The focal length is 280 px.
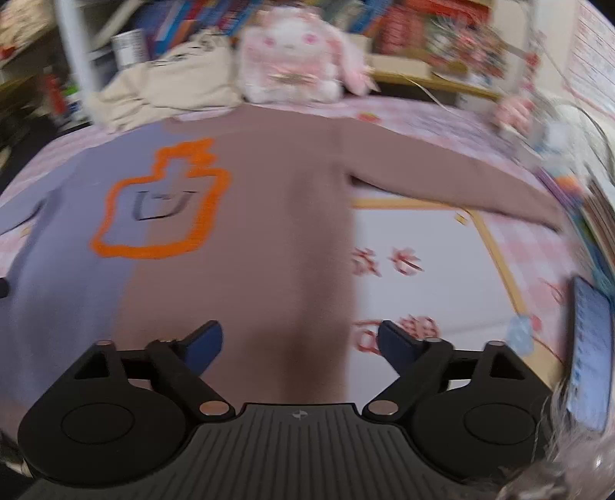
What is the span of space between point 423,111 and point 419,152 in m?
0.18

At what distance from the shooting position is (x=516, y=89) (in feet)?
1.33

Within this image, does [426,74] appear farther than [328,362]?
Yes

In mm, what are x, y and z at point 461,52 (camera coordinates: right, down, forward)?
(333, -412, 400)

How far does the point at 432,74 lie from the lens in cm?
46.2

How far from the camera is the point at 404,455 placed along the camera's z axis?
0.134ft

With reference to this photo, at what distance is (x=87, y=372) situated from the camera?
0.216 ft

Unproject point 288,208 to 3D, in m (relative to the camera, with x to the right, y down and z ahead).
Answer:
(-0.008, -0.042, 0.250)

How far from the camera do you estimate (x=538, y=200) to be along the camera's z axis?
0.890 feet

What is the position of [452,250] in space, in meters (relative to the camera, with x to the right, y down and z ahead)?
(0.137, -0.006, 0.227)

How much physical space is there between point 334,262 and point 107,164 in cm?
33.1

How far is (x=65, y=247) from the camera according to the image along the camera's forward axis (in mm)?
236

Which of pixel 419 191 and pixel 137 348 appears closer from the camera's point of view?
pixel 137 348

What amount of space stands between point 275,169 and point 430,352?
0.25 meters

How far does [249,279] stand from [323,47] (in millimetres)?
374

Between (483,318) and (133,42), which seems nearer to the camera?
(483,318)

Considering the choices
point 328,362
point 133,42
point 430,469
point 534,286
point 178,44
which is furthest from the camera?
point 178,44

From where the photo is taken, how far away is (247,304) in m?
0.19

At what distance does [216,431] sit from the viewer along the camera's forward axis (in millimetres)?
48

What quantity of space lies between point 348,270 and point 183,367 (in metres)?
0.16

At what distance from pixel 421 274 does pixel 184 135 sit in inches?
13.33

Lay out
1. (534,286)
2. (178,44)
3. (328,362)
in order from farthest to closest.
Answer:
(178,44) > (534,286) > (328,362)

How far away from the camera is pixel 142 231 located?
244 millimetres
